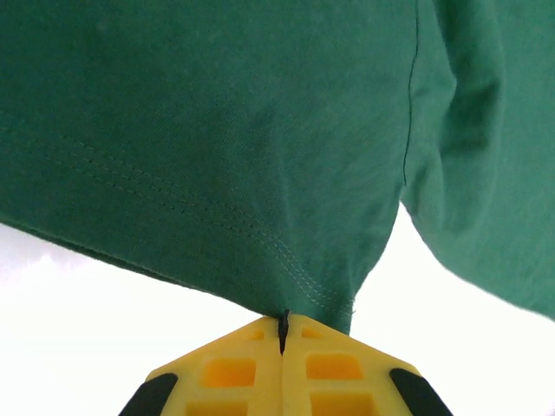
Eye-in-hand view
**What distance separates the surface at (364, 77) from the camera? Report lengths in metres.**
Around 0.140 metres.

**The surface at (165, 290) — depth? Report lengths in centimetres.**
Around 14.1 centimetres.

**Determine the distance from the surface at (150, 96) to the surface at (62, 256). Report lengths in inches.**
Around 2.6 inches.

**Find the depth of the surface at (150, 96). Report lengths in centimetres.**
Around 10.5 centimetres.

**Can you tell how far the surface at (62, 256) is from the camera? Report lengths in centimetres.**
Around 12.1 centimetres.

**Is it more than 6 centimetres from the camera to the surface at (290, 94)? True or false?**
True.

